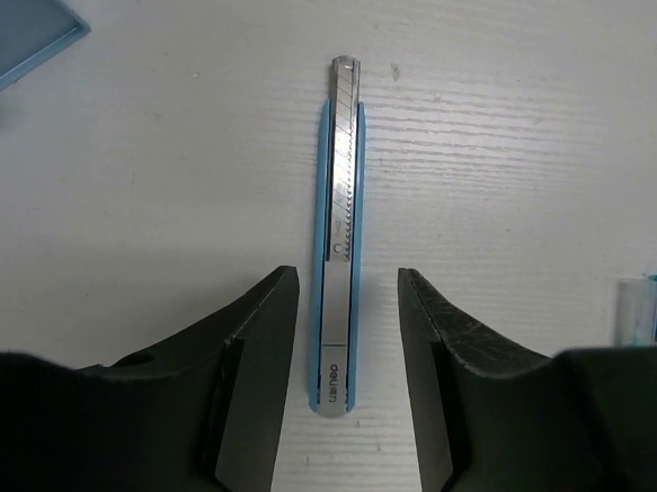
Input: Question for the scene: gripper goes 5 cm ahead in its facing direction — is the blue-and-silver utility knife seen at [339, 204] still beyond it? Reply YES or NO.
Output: NO
